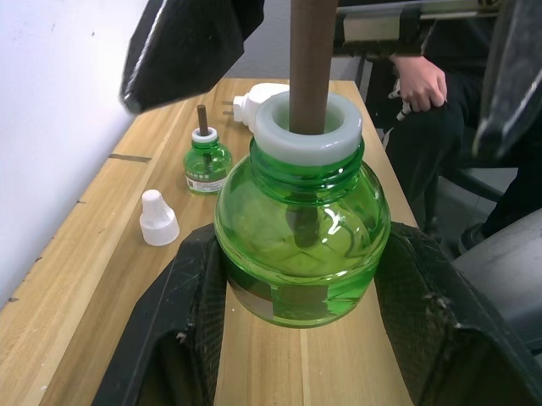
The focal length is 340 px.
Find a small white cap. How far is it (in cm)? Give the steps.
Pixel: (157, 218)
Edge pixels: (149, 189), (164, 245)
Span in pixels = sqrt((164 - 149)^2 + (245 - 189)^2) = 58 px
Actual span ≈ 4.4 cm
Distance from the camera = focal length * actual span / span in pixels = 340 * 4.4 / 58 = 25.8 cm
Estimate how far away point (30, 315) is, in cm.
21.3
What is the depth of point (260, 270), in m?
0.075
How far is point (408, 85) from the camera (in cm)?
73.8
